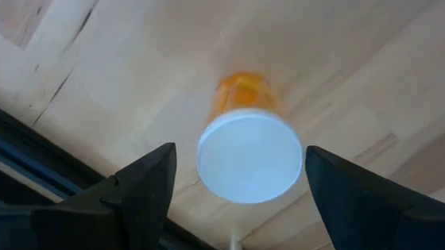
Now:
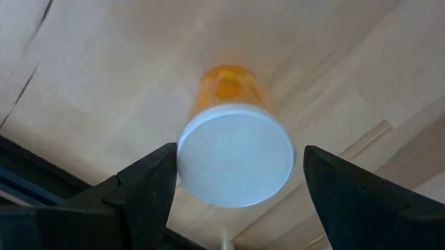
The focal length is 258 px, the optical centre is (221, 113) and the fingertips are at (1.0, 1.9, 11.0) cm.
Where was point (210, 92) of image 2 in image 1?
[228, 97]
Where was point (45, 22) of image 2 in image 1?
[82, 31]
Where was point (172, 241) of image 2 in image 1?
[184, 239]
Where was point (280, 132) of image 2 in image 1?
[291, 135]
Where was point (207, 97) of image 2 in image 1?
[225, 101]
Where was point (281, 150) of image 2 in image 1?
[291, 153]
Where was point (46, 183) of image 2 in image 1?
[71, 176]
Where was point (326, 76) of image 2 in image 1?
[337, 89]
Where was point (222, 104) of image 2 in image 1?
[238, 108]
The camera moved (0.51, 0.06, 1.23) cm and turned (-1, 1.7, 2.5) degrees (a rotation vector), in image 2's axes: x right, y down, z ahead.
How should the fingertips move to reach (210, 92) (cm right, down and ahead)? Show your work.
In image 1: (228, 97)
Lens distortion: small, but the shift is too small to rely on once the turn is undone
Depth ≈ 12.2 cm
Right of the camera = (x - centre x) * depth / focal length = (210 - 221) * 12.2 / 258 = -0.5 cm
Down from the camera = (y - centre y) * depth / focal length = (92 - 113) * 12.2 / 258 = -1.0 cm
From the fingertips = (right, down, depth) - fingertips = (-0.5, -1.0, 12.2) - (1.0, 1.9, 11.0) = (-1.5, -2.9, 1.2) cm
If I closed now, would that point be between the fingertips? no
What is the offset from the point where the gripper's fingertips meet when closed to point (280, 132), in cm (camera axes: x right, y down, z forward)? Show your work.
In image 1: (291, 135)
Lens distortion: small
Without the rotation = (291, 135) rotated by (1, -1.7, -2.5) degrees = (284, 127)
Parallax in y = 127 - 132 = -5 px, too small to triangulate
Depth ≈ 9.2 cm
Right of the camera = (x - centre x) * depth / focal length = (280 - 221) * 9.2 / 258 = 2.1 cm
Down from the camera = (y - centre y) * depth / focal length = (132 - 113) * 9.2 / 258 = 0.7 cm
From the fingertips = (right, down, depth) - fingertips = (2.1, 0.7, 9.2) - (1.0, 1.9, 11.0) = (1.1, -1.2, -1.8) cm
If I closed now, would that point be between the fingertips? maybe
